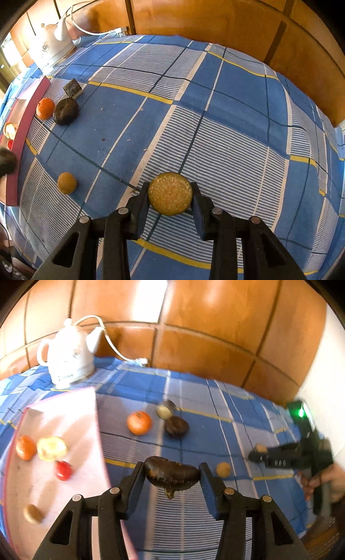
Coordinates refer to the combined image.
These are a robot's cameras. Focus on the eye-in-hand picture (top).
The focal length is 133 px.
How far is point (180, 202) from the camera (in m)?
0.097
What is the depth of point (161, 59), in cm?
19.7
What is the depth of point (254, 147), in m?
0.137
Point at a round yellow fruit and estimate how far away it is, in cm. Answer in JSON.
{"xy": [170, 197], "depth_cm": 9.8}
